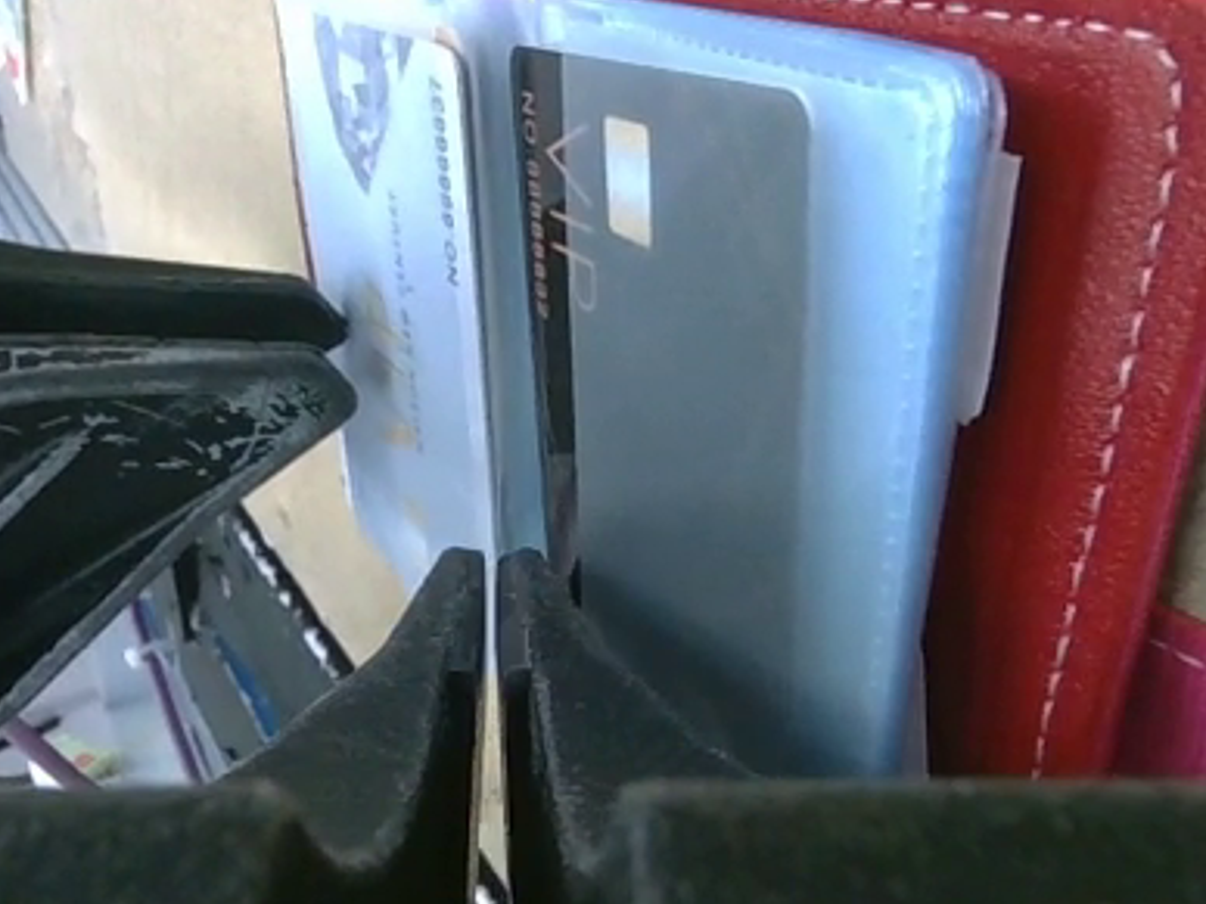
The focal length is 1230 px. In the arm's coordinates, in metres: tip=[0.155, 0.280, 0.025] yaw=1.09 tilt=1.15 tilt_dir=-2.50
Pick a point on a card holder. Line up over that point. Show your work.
Card holder: at (1139, 82)
Where the gripper would land: (601, 540)
Offset right in the image ≈ 0.065 m
Offset up in the image ≈ 0.069 m
Image right, in the arm's axes = (cos(yaw), sin(yaw)) = (cos(1.09), sin(1.09)) = (0.462, 0.887)
Image up, in the arm's axes = (-sin(yaw), cos(yaw)) = (-0.887, 0.462)
Move = offset right × image right + offset up × image up = 0.065 × (0.462, 0.887) + 0.069 × (-0.887, 0.462) = (-0.031, 0.090) m
Target = tip + move = (0.155, 0.280) + (-0.031, 0.090) = (0.124, 0.370) m
Length of the move = √((-0.031)² + 0.090²) = 0.095 m
Lined up already (within 0.02 m)? 0.095 ≥ 0.02, so no
